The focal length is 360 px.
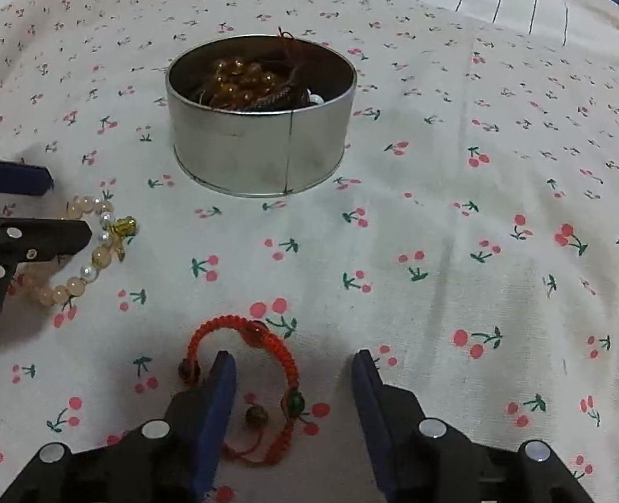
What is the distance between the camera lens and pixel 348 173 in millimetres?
182

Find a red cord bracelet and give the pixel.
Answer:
[280,351]

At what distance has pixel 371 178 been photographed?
18.0 centimetres

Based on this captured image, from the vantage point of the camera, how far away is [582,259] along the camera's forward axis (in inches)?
5.43

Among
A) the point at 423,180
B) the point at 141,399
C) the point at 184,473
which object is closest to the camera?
the point at 184,473

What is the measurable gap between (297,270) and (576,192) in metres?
0.164

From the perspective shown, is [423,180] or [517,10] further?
[517,10]

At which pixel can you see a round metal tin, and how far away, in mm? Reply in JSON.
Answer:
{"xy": [260, 141], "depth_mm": 148}

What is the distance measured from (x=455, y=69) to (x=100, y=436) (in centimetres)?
32.4

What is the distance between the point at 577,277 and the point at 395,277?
0.300ft

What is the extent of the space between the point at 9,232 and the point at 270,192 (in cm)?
12.0

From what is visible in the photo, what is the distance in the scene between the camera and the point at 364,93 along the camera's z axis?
0.735 feet

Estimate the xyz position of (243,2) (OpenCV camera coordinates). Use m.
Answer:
(-0.069, -0.277, 0.319)

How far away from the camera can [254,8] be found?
0.303 m

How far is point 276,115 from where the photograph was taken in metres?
0.139

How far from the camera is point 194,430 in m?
0.072

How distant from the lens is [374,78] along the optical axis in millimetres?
235

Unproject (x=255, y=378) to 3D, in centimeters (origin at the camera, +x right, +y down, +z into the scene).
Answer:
(-1.8, 4.4, 11.7)

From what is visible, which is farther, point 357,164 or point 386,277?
point 357,164
